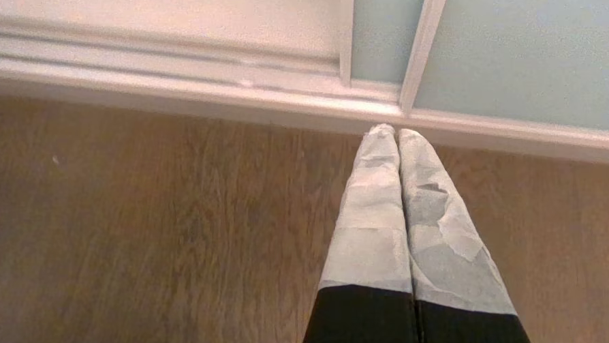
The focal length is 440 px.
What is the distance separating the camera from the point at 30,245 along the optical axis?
2.445 ft

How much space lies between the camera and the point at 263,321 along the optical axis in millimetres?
687

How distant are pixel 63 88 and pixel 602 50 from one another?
0.85m

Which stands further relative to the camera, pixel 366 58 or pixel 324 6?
pixel 324 6

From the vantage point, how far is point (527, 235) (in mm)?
728

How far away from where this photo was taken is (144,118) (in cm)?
81.8

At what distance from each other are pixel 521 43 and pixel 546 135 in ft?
0.85

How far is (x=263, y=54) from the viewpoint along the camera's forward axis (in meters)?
0.78

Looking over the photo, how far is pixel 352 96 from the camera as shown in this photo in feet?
2.46

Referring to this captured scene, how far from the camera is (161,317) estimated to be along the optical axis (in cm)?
69.7

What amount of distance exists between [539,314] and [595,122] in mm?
330

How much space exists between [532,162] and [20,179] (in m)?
0.90

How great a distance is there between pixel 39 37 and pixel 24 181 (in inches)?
9.76

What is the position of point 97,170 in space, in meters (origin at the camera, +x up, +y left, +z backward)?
(0.002, 0.351, -0.787)

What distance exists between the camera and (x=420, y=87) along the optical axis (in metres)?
0.66

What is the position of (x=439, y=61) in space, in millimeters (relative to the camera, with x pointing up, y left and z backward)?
(154, -188, -588)

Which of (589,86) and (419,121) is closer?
(589,86)

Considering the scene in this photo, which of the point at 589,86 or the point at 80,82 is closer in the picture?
the point at 589,86

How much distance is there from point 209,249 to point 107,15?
1.471ft

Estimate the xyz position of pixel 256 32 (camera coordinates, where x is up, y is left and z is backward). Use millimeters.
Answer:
(246, 83, -780)

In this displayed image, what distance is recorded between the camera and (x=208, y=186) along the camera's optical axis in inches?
30.25
